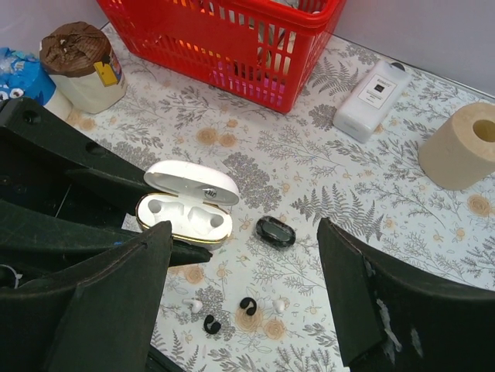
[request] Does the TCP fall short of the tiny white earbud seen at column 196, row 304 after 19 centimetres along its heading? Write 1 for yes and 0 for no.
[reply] 0
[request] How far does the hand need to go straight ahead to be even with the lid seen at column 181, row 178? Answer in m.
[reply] 0.026
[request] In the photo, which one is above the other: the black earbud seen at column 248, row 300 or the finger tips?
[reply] the finger tips
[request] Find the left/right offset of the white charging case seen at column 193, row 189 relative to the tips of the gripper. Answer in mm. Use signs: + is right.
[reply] -29
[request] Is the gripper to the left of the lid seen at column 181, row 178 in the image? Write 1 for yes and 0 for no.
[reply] 0
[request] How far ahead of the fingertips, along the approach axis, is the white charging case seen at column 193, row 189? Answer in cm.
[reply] 2.7
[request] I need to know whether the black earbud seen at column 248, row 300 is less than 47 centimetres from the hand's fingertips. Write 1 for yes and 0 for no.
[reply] 1
